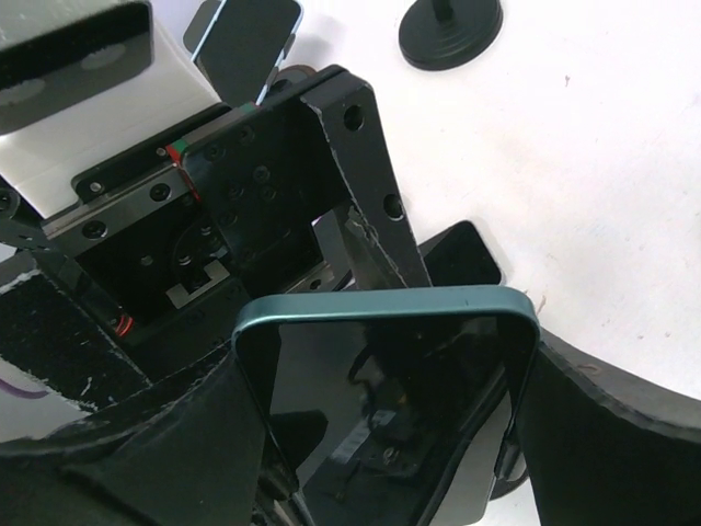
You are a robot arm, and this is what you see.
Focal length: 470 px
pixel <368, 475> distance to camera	138 millimeters
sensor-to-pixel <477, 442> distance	134 millimeters
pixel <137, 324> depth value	166 millimeters
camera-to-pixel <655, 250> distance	326 millimeters
